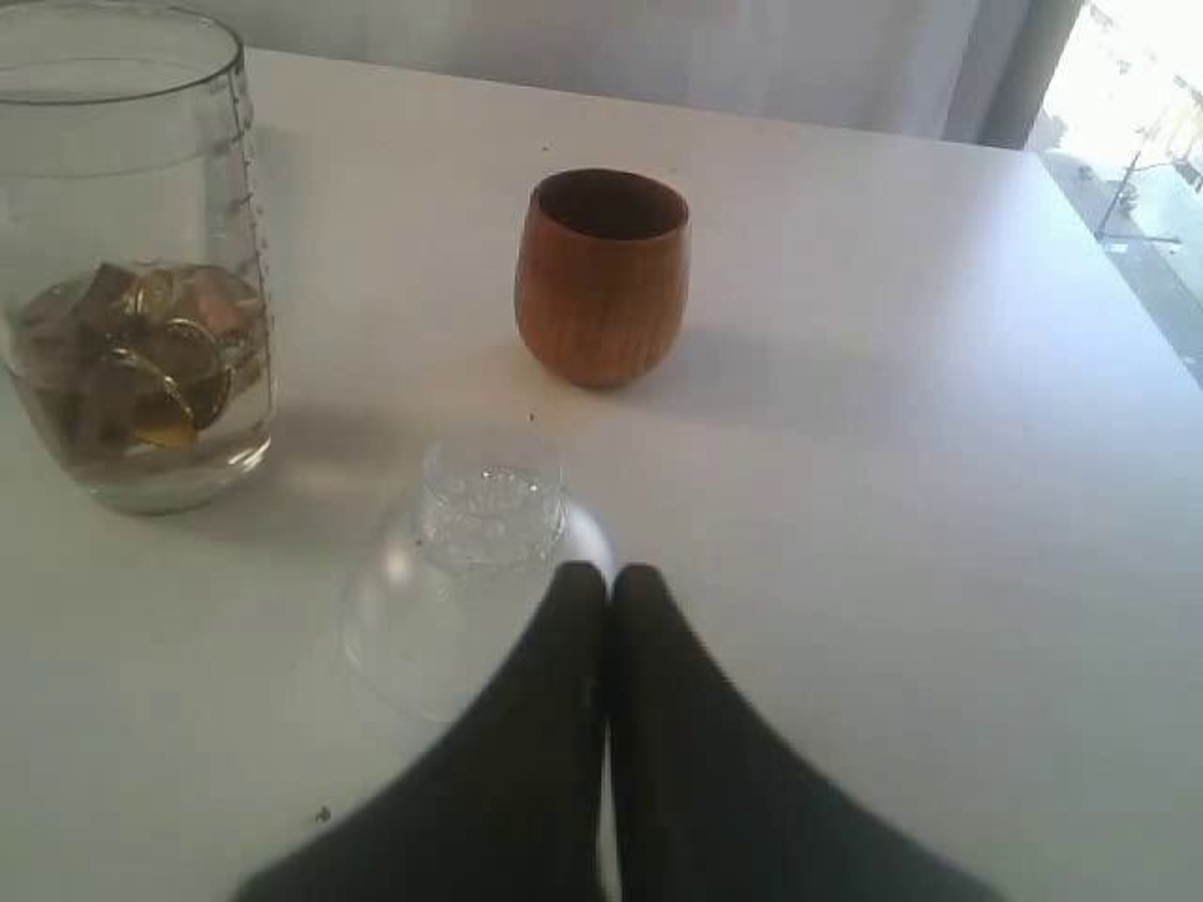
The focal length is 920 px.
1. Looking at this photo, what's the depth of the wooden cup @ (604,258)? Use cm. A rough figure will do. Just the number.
37
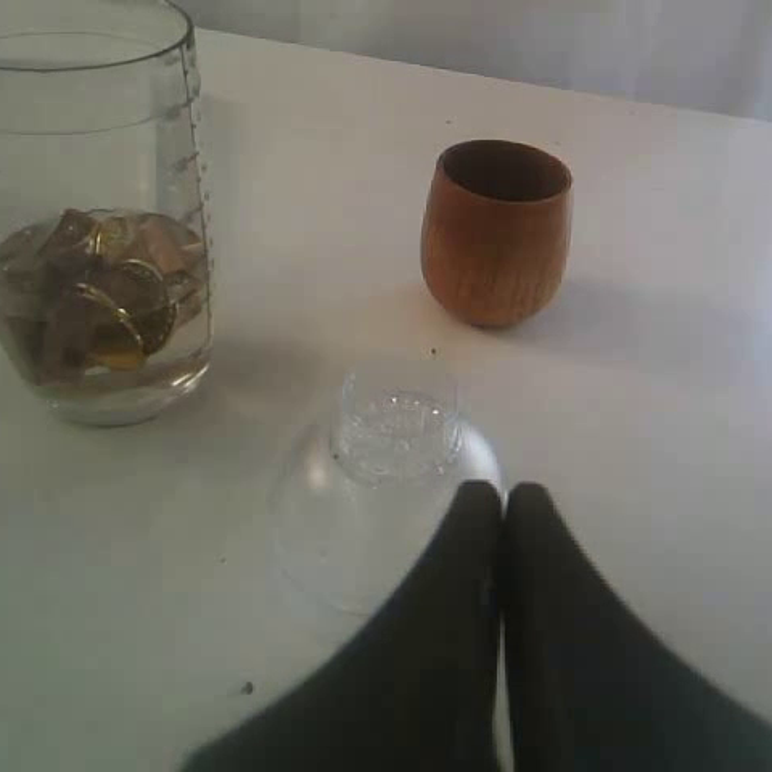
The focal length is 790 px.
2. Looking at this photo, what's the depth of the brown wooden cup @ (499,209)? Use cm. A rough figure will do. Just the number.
37
